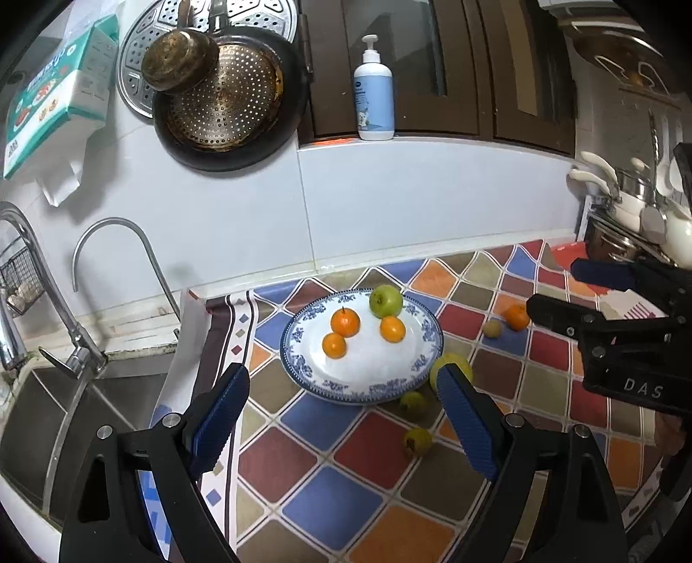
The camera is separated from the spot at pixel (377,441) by 0.239 meters.
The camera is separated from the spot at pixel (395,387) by 0.278 meters.
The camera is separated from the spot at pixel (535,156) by 0.397 meters.
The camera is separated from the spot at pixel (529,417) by 0.222 meters.
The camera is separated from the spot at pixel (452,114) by 0.399 meters.
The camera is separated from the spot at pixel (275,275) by 0.443 meters.
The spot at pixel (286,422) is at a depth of 0.265 meters.
